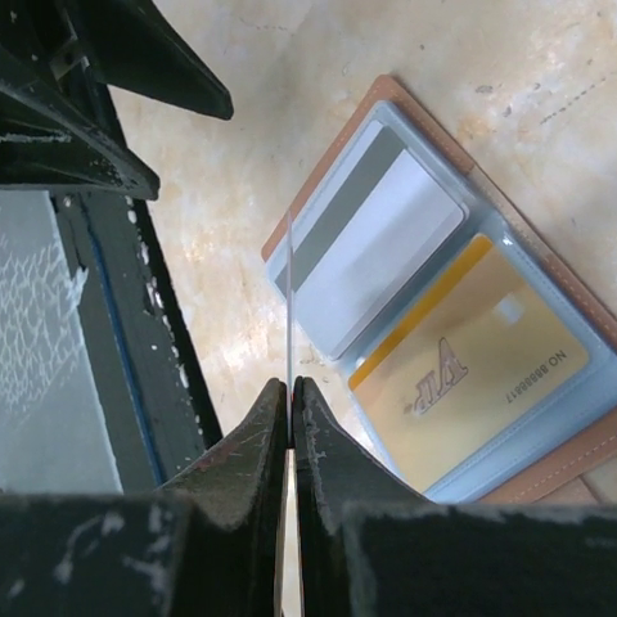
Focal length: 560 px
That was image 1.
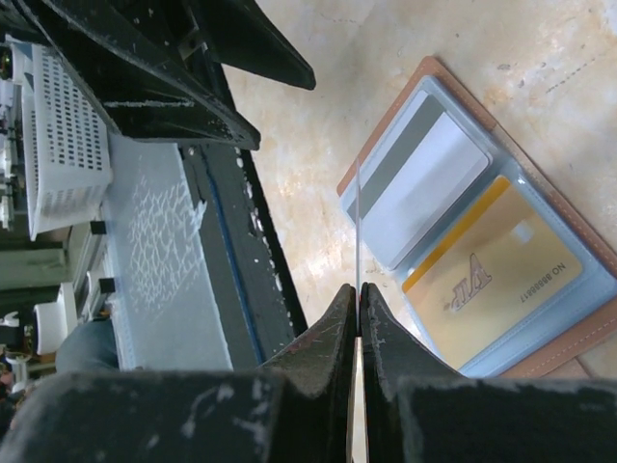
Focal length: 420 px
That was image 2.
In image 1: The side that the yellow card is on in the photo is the right.
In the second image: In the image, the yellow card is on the right.
